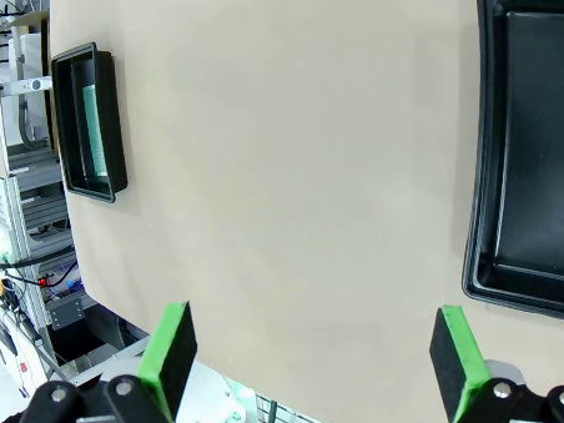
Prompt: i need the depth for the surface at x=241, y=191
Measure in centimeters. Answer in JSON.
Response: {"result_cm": 40.6}

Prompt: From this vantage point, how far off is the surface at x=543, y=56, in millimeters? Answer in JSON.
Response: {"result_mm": 220}

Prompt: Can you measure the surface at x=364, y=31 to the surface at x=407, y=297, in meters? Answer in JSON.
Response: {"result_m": 0.198}

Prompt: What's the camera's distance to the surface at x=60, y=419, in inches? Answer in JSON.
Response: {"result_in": 3.3}

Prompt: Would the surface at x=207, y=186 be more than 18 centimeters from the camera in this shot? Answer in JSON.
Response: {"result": true}

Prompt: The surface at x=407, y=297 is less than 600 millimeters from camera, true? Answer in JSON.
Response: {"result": true}

